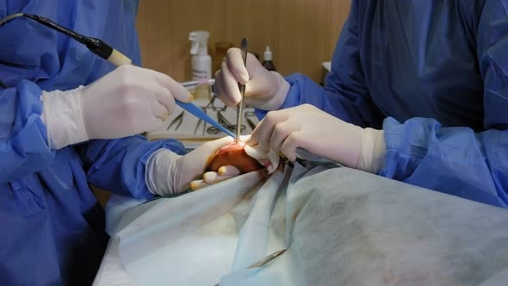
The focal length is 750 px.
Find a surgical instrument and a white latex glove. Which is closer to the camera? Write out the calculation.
Surgical instrument: at (241, 89), depth ≈ 107.5 cm
White latex glove: at (110, 106), depth ≈ 94.2 cm
Comparison: 94.2 < 107.5
Closer: white latex glove
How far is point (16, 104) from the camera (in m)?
0.896
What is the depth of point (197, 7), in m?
1.583
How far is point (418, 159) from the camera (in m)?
0.894
